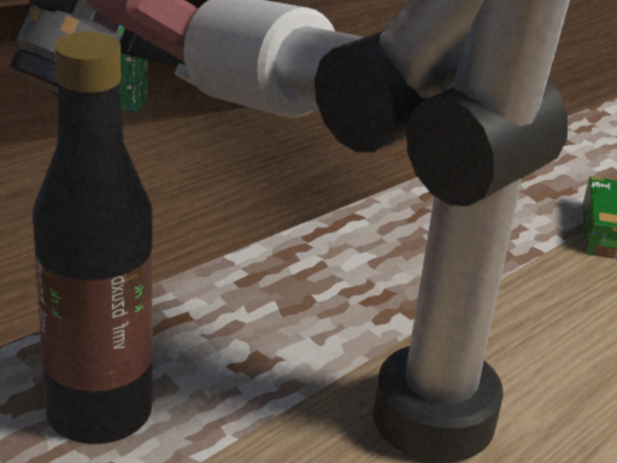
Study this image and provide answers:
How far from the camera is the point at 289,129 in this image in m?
2.190

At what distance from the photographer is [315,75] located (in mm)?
618

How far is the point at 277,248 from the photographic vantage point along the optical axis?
2.716 ft

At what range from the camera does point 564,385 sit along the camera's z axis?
2.384 feet

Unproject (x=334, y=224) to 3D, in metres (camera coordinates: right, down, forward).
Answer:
(0.019, -0.005, 0.859)

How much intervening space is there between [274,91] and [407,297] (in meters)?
0.211

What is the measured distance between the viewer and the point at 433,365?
0.640m

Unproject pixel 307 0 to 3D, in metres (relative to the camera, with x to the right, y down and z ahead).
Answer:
(-0.001, -0.537, 2.697)

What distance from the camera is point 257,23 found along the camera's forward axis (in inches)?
25.36

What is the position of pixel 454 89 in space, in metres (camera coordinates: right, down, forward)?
(0.071, -0.069, 0.562)

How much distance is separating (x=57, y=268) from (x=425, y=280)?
0.192 metres

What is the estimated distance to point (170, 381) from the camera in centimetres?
70.6

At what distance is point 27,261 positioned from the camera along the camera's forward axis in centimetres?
179.3

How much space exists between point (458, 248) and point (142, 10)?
0.227 meters

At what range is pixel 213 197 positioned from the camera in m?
1.978
